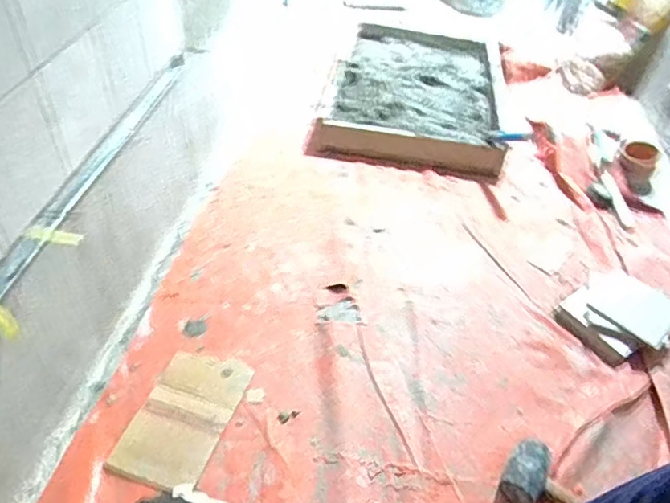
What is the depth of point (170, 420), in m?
0.881
